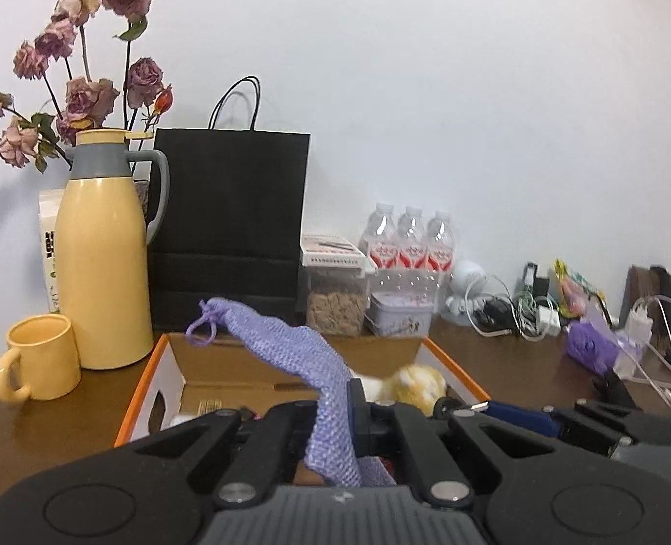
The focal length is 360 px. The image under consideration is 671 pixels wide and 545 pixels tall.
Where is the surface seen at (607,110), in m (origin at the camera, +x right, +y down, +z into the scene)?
(0.766, -0.482, 0.742)

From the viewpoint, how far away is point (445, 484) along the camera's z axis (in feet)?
0.19

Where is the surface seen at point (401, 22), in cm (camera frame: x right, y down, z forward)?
(12.9, -51.1, 60.2)

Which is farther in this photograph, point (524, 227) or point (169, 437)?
point (524, 227)

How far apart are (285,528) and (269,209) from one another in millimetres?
527

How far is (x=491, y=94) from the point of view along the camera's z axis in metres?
0.68

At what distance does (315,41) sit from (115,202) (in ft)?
1.52

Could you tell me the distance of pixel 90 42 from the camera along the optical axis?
19.01 inches

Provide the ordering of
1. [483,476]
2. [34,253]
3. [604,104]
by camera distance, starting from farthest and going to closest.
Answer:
[604,104], [34,253], [483,476]

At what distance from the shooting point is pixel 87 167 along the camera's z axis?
0.36 meters

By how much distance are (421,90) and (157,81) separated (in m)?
0.49

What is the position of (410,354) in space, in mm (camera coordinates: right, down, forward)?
(97, 106, 458)

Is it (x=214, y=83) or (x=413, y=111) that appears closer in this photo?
(x=214, y=83)

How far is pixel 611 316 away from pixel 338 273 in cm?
98.0

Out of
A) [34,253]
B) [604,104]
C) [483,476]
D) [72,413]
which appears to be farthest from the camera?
[604,104]

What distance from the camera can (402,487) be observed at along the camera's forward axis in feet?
0.19

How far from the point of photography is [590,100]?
724 millimetres

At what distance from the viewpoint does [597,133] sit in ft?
2.47

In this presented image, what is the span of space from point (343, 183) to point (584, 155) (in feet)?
2.19

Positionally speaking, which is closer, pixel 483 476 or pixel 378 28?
pixel 483 476

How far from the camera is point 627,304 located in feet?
2.97

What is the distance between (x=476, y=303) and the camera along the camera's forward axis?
2.445 feet

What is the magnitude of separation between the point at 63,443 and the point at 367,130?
2.221ft
